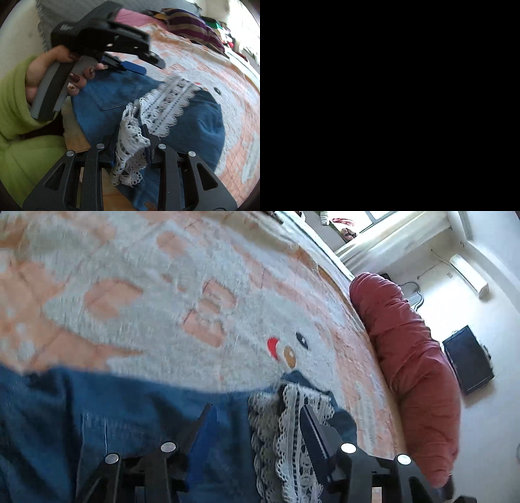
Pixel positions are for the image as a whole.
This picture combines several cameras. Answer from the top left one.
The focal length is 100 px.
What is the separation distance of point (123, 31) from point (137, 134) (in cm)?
10.7

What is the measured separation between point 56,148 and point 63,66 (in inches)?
5.84

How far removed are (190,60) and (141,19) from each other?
436 millimetres

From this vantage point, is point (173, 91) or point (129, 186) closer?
point (129, 186)

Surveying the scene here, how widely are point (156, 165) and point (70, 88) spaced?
0.415ft

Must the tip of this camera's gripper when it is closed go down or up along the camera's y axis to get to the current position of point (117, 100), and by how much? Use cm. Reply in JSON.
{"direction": "up", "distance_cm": 4.3}

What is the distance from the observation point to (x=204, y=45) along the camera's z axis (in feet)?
1.601

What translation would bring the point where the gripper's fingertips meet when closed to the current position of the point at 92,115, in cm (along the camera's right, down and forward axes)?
(-6.2, -1.7, 2.9)

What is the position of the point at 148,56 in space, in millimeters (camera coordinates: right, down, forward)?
(28, -69, 133)

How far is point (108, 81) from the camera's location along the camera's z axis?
20.8 centimetres

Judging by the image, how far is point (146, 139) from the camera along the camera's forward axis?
3.24 inches

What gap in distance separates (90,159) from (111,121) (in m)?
0.095

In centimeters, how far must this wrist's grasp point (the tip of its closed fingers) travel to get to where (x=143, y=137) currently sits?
4.7

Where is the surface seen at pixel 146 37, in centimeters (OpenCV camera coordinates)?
(2.1, -7.9, 9.9)

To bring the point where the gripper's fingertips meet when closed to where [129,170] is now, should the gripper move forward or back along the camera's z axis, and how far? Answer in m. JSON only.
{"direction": "back", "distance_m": 0.041}

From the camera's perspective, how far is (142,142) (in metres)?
0.079

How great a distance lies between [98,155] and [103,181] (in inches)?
2.96

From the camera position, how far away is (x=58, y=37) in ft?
0.235

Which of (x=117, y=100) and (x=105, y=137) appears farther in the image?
(x=117, y=100)

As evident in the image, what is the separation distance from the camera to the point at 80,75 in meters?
0.118

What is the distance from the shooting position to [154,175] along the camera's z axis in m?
0.096

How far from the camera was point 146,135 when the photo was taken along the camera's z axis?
92 millimetres

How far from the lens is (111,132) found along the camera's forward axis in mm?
142

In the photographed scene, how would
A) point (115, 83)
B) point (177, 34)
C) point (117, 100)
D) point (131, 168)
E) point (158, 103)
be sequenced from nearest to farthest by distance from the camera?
point (131, 168) → point (158, 103) → point (117, 100) → point (115, 83) → point (177, 34)

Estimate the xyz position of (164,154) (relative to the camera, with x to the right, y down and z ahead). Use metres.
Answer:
(0.027, 0.039, 0.067)

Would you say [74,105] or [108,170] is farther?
[74,105]

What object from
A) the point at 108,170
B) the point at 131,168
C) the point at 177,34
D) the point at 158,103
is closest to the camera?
the point at 131,168
